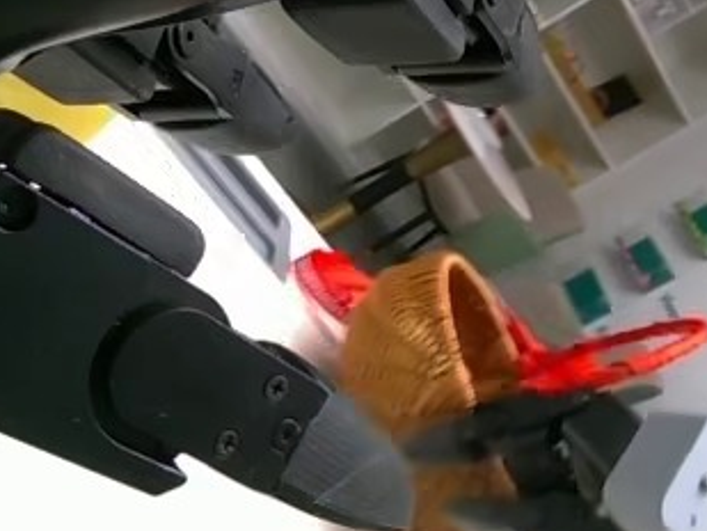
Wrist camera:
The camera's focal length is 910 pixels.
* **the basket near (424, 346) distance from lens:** 51.5 centimeters
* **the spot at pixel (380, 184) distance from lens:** 306.8 centimeters
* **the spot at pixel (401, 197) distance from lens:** 373.6 centimeters
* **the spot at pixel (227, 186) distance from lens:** 61.7 centimeters
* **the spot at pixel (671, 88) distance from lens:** 392.3 centimeters
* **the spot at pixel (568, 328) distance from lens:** 346.2 centimeters
